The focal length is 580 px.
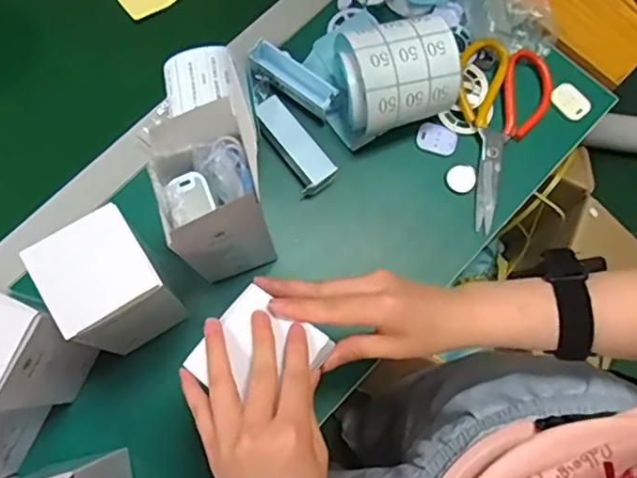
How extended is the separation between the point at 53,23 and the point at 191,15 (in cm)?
27.9

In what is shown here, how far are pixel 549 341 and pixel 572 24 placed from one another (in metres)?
0.400

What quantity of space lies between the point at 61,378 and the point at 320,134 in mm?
334

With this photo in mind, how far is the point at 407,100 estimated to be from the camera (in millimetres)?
543

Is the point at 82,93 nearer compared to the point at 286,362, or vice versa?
the point at 286,362

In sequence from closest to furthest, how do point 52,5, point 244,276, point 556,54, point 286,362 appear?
point 286,362 → point 244,276 → point 556,54 → point 52,5

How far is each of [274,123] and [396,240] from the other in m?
0.168

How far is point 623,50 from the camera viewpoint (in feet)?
2.078

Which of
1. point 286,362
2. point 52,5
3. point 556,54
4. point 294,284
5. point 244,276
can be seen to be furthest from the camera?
point 52,5

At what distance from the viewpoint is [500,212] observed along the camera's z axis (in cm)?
59.4

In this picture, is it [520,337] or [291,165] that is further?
[291,165]

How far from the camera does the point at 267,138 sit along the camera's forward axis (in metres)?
0.583

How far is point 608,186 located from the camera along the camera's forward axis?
1.740 metres

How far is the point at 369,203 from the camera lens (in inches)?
23.08

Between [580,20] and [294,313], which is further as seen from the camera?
[580,20]

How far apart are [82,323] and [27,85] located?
98.6 cm

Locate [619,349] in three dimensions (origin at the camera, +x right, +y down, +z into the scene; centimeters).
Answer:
(20.0, 7.4, 39.7)

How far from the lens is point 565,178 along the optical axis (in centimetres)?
94.6

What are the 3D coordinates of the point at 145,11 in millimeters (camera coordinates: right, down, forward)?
(-184, -242, 611)

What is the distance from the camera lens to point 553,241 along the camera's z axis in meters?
0.991

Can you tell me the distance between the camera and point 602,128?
138.5cm

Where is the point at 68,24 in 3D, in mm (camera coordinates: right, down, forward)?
(-504, -431, 1151)

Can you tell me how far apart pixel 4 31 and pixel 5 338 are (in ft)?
3.229
